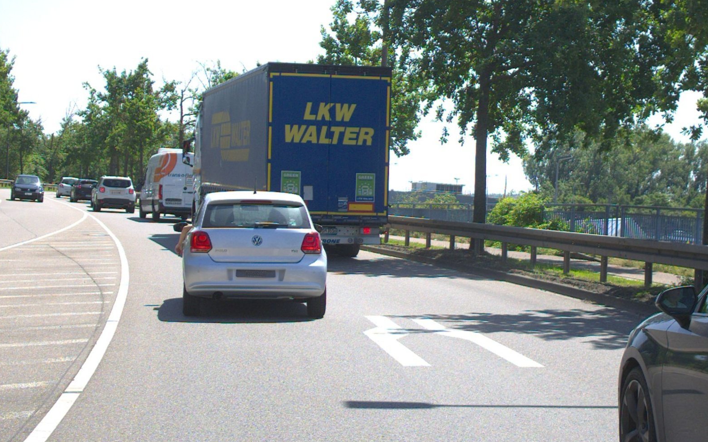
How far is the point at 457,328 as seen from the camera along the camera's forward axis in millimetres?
17061

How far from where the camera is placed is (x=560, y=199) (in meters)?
38.1

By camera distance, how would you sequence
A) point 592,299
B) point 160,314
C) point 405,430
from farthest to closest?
point 592,299, point 160,314, point 405,430

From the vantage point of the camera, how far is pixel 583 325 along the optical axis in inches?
701

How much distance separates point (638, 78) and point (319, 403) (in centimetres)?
2301

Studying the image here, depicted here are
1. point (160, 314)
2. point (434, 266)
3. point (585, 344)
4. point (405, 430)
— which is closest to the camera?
point (405, 430)

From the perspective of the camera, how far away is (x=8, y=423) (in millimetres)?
9778

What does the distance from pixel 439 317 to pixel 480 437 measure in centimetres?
873

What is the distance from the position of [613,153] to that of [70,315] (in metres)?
17.6

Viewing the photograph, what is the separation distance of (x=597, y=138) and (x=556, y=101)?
14.2 ft

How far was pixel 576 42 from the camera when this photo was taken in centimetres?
2988

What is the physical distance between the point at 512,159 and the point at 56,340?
73.0 ft

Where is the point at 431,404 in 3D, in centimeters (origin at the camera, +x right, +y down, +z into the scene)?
(55, 130, 1102)

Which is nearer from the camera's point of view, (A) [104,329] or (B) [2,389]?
(B) [2,389]

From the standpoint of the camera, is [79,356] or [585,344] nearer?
[79,356]

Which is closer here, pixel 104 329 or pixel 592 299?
pixel 104 329

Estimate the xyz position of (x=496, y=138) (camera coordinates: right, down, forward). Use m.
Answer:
(3.04, -1.76, 32.95)

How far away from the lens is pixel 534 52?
29904 millimetres

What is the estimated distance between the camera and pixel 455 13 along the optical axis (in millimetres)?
30956

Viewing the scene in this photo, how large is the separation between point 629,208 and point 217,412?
24839mm

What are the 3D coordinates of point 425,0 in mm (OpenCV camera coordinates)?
(1438, -4441, 31210)

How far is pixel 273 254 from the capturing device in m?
17.1

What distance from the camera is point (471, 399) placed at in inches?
447
